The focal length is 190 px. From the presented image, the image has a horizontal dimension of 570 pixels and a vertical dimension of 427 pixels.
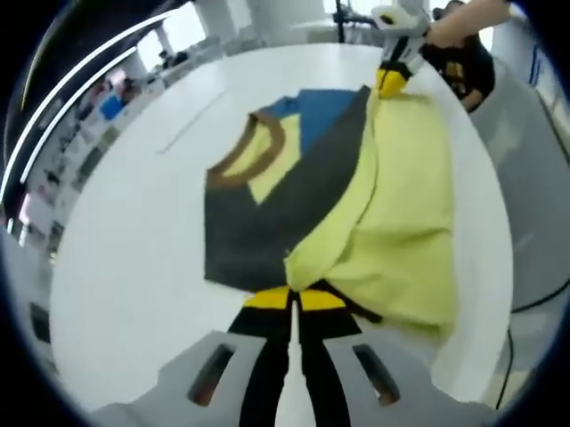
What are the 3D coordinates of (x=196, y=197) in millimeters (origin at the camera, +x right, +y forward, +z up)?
(-118, 211, 14)

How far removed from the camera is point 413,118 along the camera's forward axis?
0.668ft

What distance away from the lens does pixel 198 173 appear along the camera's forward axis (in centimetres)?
23.4

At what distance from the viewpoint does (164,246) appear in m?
0.182

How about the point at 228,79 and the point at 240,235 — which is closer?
the point at 240,235

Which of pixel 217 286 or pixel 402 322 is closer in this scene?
pixel 402 322

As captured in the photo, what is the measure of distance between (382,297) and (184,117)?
48.9 centimetres

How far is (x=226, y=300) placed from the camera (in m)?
0.142

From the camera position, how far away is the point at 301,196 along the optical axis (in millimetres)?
176

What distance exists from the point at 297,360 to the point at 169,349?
129 millimetres

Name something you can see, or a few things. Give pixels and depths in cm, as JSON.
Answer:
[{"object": "round white table", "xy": [134, 249], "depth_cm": 18.9}]

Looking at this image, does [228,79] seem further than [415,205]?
Yes

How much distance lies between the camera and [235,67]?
53.1 cm

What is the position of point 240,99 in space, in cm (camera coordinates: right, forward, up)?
(-10.9, 33.8, 22.8)

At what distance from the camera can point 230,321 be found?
13.2 centimetres

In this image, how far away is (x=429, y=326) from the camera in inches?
3.77

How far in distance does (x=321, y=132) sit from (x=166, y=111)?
526 millimetres

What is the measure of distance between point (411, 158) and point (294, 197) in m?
0.132
